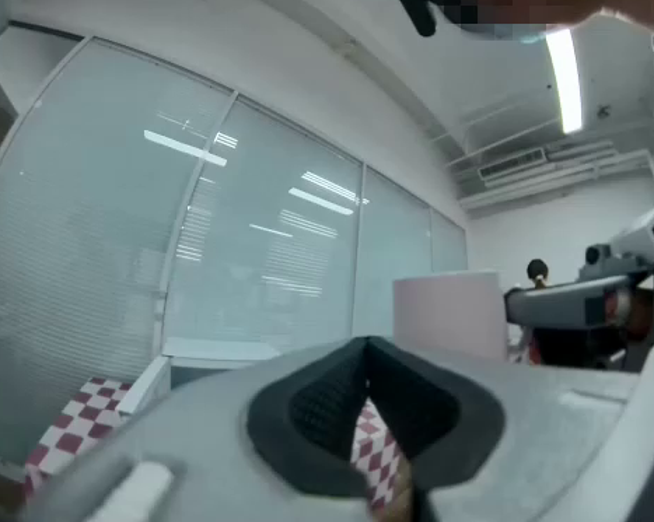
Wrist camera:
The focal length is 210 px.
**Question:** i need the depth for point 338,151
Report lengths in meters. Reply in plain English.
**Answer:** The z-distance from the camera to point 338,151 is 1.710 meters.

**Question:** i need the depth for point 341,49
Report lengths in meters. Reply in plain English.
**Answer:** The z-distance from the camera to point 341,49 is 1.704 meters.

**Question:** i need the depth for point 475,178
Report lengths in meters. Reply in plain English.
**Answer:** The z-distance from the camera to point 475,178 is 3.009 meters.

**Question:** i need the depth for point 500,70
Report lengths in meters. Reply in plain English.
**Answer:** The z-distance from the camera to point 500,70 is 1.316 meters.

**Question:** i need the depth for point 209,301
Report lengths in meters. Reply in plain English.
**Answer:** The z-distance from the camera to point 209,301 is 1.146 meters.

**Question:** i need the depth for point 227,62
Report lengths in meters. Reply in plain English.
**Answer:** The z-distance from the camera to point 227,62 is 1.132 meters.

